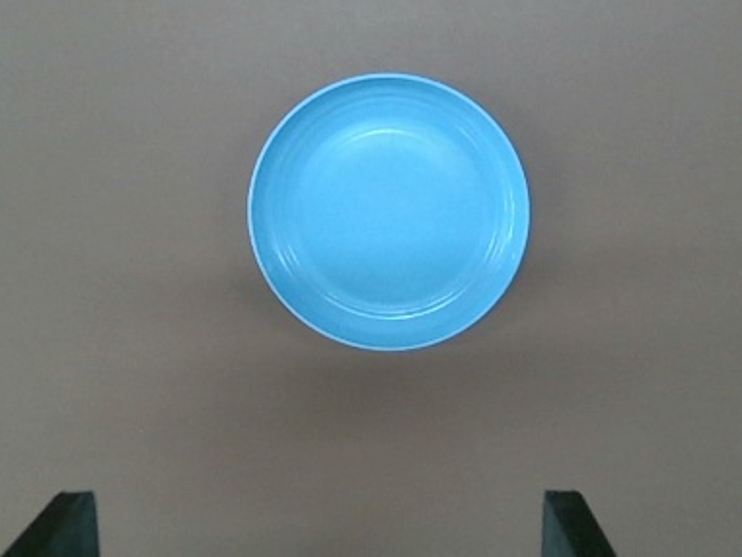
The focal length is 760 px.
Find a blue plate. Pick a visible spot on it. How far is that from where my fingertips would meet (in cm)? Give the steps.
Where the fingertips would meet: at (322, 508), depth ≈ 16.4 cm
Blue plate: at (388, 203), depth ≈ 54.6 cm
Forward = object depth − fingertip depth = 54.6 − 16.4 = 38.2 cm
Right of the fingertips ≈ 2.4 cm
Down from the fingertips ≈ -7.6 cm
Total distance = √(forward² + right² + down²) = √(38.2² + 2.4² + (-7.6)²) = 39.0 cm
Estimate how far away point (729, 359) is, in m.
0.561
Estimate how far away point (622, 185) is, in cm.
54.3
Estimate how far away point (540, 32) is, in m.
0.528
